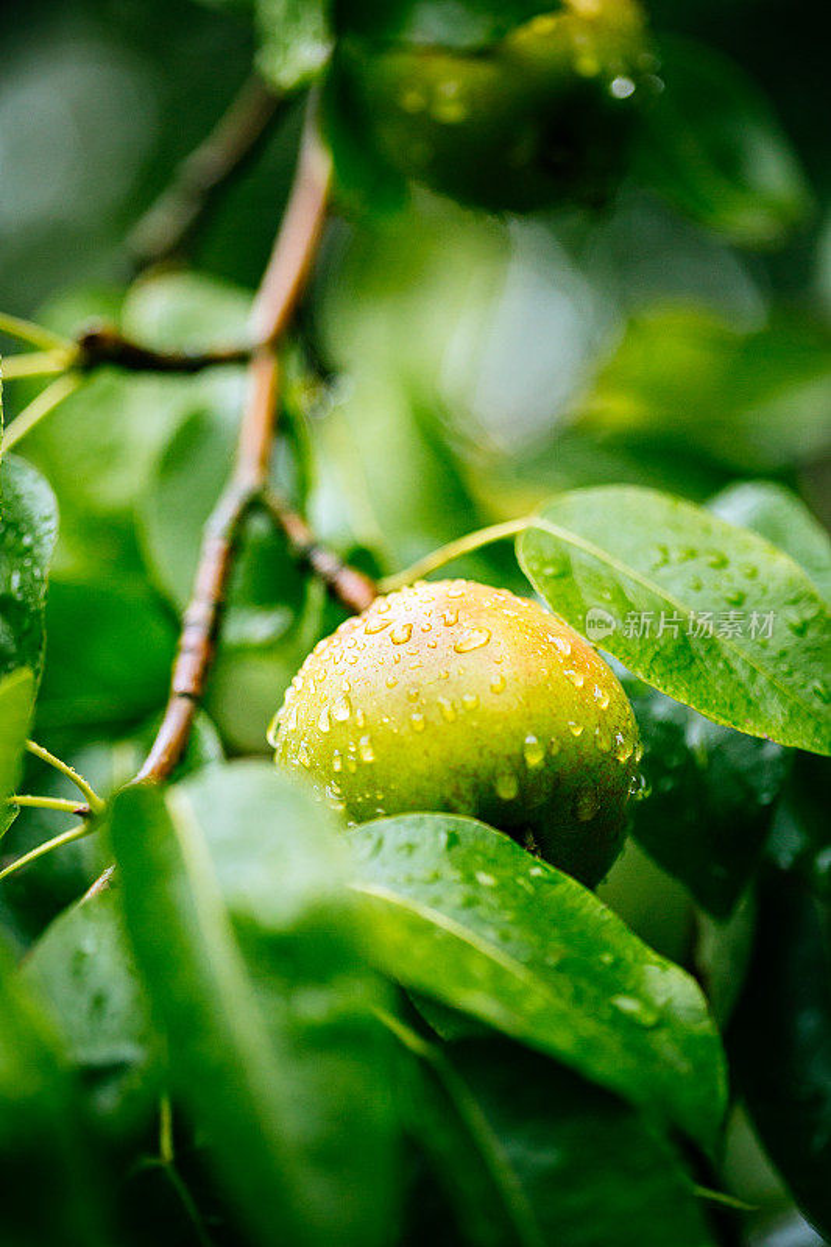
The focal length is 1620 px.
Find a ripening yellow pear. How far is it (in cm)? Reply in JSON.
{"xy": [470, 720], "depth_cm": 26.5}
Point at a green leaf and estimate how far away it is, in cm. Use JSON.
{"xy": [537, 960], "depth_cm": 23.8}
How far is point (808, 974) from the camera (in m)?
0.342
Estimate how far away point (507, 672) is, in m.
0.270
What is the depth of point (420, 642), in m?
0.276
